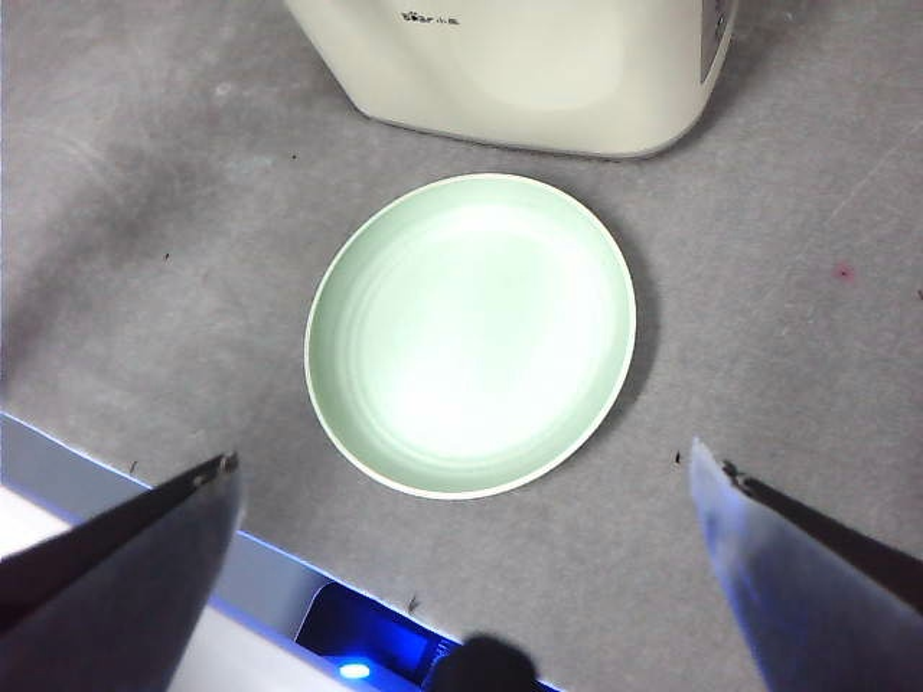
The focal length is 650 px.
Along the approach direction, how far must the gripper still advance to reach the plate near 469,339? (in m) Return JSON.
=> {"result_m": 0.253}
